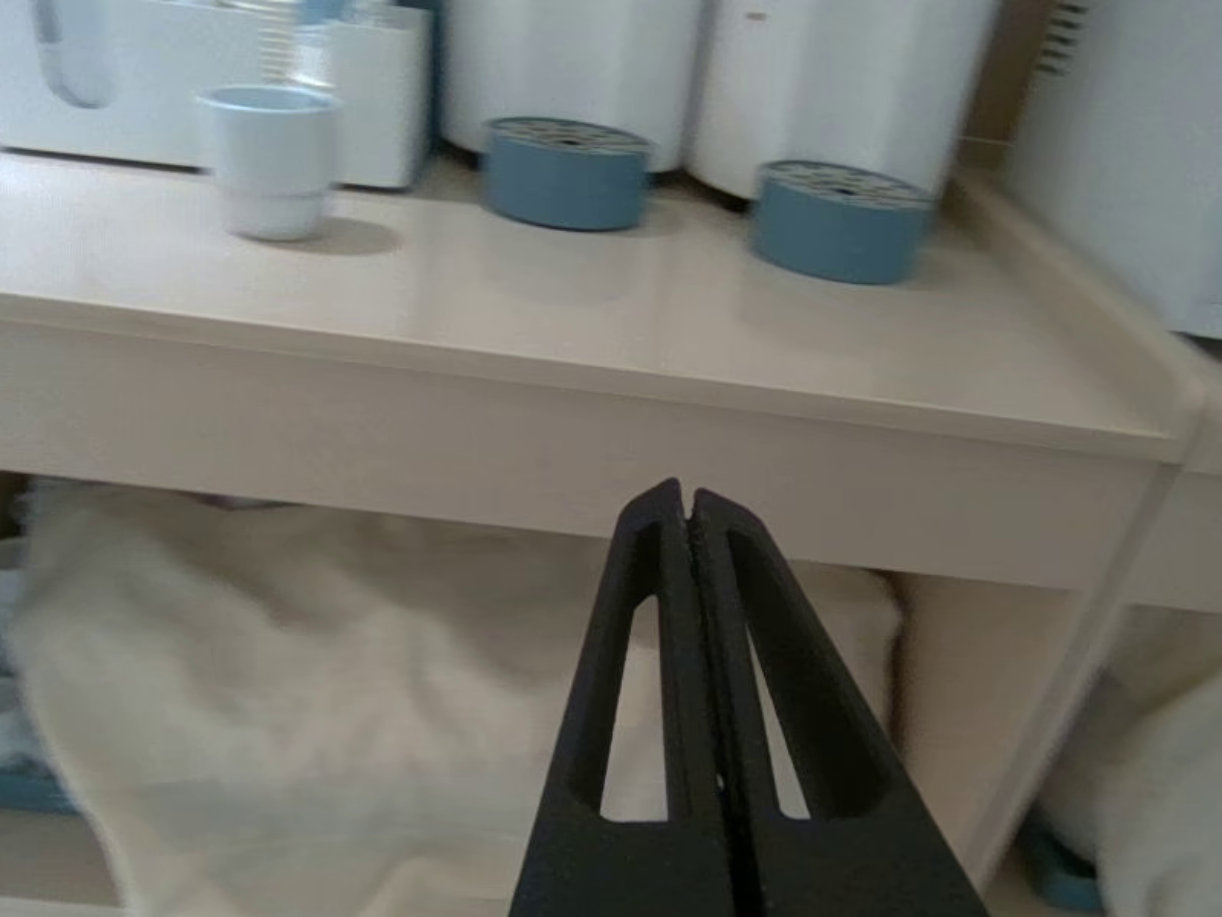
Q: Is the cup too wide to be grasped by fingers that can open only to 4.5 centimeters? (Y/N)
A: Y
Q: In the displayed image, does the cup lie down or up relative to the white cloth at (298, 662)?
A: up
